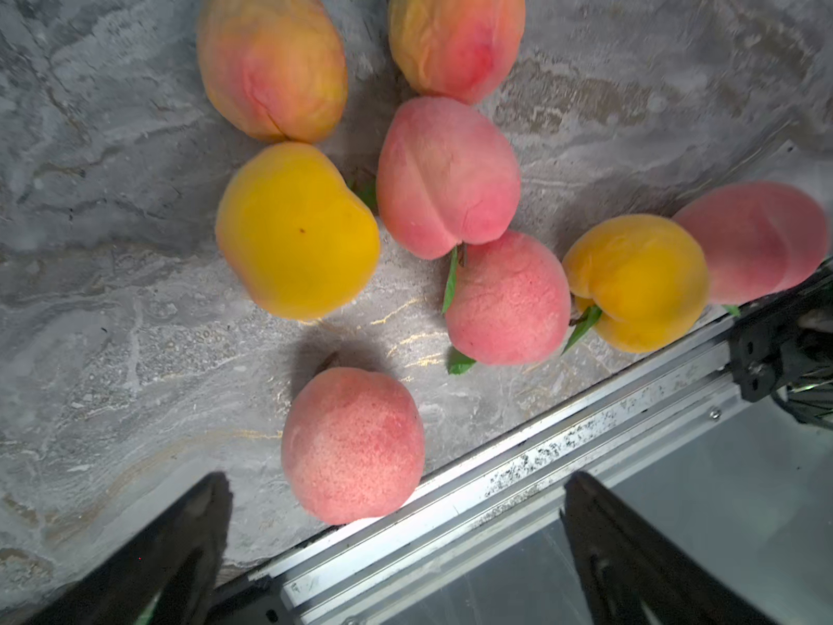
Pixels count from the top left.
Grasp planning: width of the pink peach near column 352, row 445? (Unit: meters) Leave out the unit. 0.079
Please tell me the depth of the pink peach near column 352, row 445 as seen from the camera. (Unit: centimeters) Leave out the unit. 17.4
